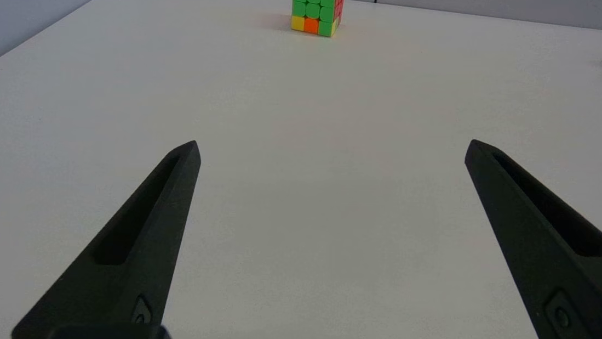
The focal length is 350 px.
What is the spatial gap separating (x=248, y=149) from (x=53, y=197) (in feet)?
0.44

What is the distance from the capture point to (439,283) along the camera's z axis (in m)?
0.20

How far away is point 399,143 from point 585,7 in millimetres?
539

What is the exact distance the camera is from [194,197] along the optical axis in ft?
0.80

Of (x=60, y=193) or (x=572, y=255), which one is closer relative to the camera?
(x=572, y=255)

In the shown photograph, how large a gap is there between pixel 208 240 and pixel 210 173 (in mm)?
61

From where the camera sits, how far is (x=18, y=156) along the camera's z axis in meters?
0.26

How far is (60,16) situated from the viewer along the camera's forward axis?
45.0 centimetres

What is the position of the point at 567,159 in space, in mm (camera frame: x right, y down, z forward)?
(237, -9, 305)

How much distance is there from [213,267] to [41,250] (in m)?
0.10

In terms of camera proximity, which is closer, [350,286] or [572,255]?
[572,255]

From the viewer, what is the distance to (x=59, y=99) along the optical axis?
32.3 centimetres

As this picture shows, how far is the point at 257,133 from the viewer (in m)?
0.30

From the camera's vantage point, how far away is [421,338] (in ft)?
0.59

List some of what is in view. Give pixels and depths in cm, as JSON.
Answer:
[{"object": "cube", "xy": [317, 5], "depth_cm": 44.2}]

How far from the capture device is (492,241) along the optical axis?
0.755 feet

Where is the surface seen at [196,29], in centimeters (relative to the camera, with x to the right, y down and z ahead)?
(-13.7, -18.3, 46.4)

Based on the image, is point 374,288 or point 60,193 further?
point 60,193
